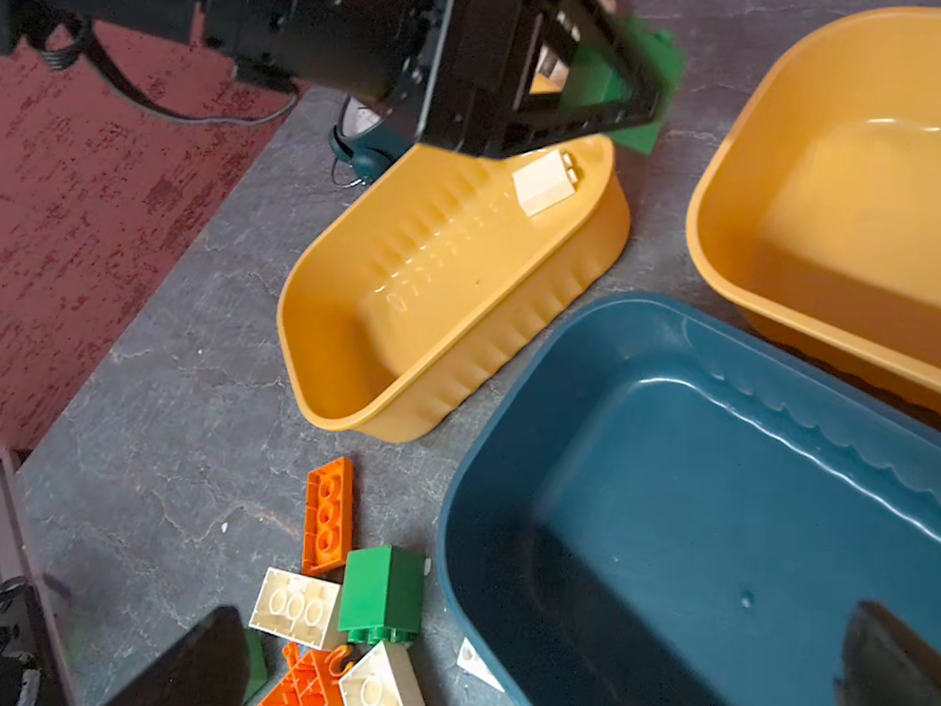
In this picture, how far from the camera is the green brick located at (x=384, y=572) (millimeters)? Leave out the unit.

331

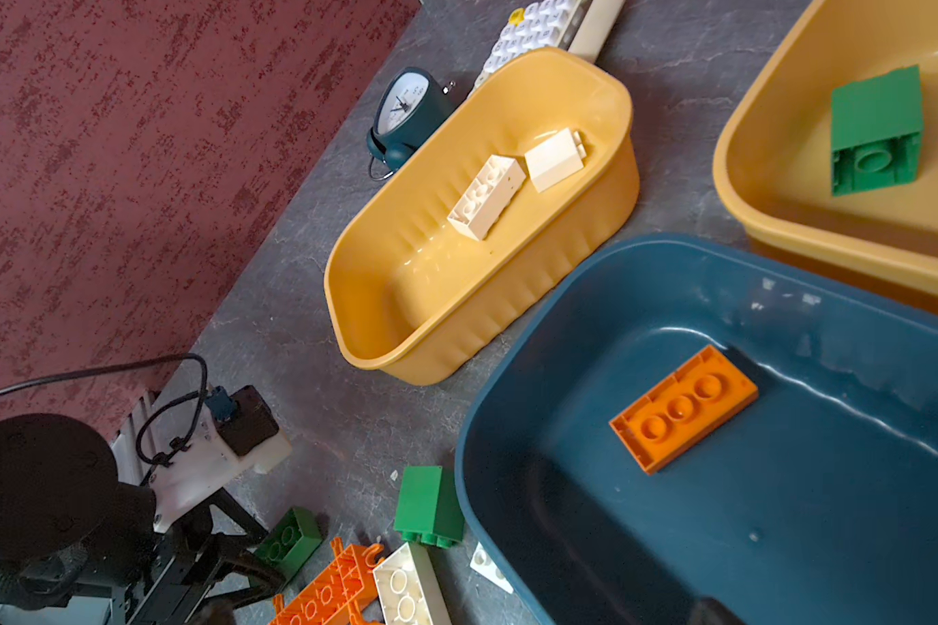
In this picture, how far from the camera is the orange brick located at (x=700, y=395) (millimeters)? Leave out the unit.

234

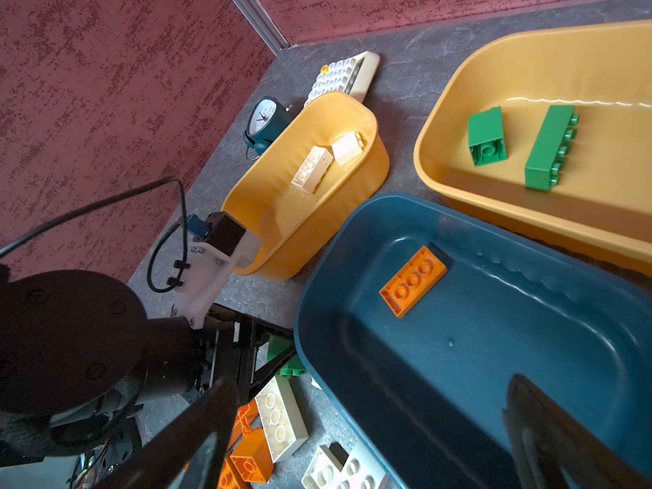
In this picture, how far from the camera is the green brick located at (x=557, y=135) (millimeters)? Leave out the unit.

231

